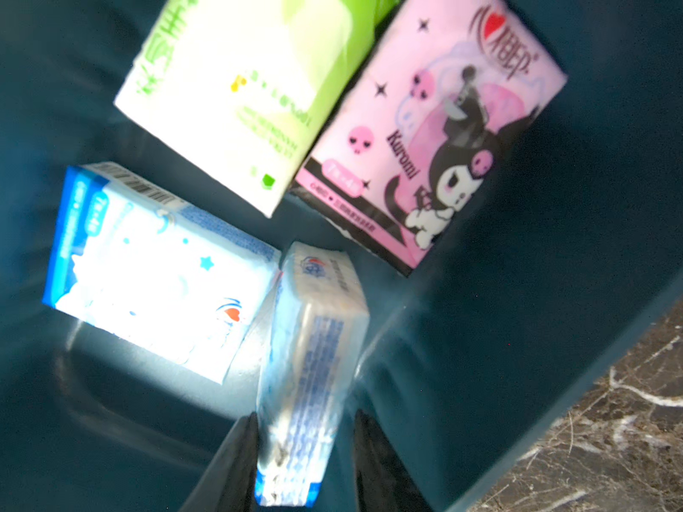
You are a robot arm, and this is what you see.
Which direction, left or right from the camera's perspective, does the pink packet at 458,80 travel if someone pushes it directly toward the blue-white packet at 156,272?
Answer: left
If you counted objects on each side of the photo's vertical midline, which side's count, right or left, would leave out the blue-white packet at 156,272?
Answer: right
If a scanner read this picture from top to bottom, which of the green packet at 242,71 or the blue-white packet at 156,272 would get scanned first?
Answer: the green packet
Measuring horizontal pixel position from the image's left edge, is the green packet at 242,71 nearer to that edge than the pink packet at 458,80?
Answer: yes
